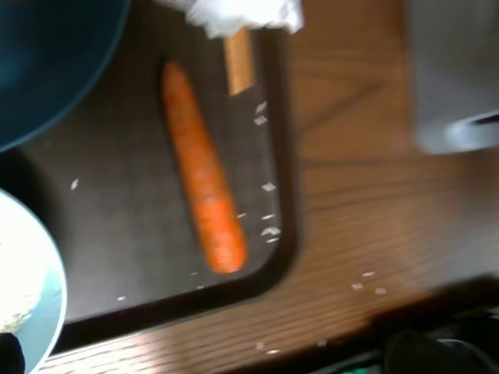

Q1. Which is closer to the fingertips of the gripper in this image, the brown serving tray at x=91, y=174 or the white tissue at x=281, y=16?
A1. brown serving tray

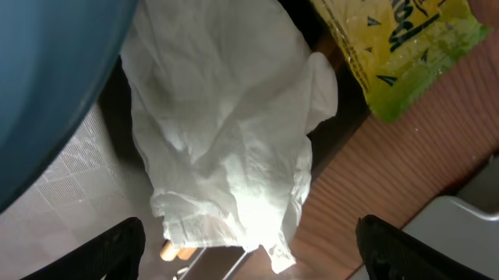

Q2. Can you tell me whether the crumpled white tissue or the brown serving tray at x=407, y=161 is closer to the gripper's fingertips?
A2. crumpled white tissue

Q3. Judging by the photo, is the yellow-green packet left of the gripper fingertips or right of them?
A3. right

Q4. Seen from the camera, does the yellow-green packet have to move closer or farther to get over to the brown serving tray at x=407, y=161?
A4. farther

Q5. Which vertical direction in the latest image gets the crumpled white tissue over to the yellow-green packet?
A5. up

